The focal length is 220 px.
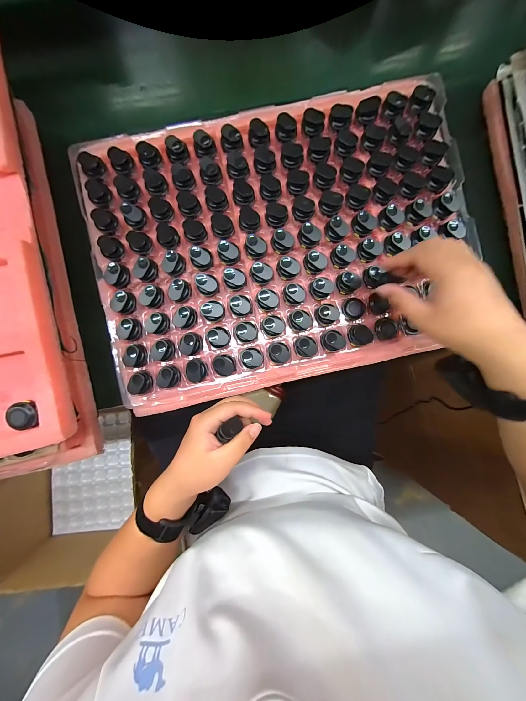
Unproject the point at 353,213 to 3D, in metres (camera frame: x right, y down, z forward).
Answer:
(0.123, -0.186, 0.304)

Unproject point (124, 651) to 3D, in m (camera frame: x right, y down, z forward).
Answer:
(-0.102, 0.224, 0.166)

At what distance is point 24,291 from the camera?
227 mm

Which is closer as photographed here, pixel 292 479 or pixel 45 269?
pixel 45 269

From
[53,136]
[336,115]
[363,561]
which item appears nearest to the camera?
[363,561]

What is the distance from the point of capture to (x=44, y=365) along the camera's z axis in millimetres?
230

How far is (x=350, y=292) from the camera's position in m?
0.309

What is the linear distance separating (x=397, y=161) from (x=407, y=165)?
1.5 centimetres

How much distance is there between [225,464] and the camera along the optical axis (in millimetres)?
231

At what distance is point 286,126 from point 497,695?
526 millimetres

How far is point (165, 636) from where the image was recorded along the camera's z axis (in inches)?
6.89

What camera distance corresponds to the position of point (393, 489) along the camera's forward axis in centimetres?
91.9

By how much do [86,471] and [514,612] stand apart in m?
0.962

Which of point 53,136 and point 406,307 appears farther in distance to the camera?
point 53,136

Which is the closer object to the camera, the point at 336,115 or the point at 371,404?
the point at 336,115

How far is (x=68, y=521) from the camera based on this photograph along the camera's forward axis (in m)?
0.707

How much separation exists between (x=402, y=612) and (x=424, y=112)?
21.24 inches

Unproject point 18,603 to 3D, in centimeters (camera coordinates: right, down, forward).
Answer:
(-113.2, 117.1, 103.4)

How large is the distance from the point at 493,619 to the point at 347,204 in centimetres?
41.1

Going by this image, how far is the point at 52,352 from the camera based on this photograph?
0.793 feet

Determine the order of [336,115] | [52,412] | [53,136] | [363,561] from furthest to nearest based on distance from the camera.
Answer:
[53,136] > [336,115] > [52,412] > [363,561]

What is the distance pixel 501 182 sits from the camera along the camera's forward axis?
0.330m

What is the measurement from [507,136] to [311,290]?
1.152 ft
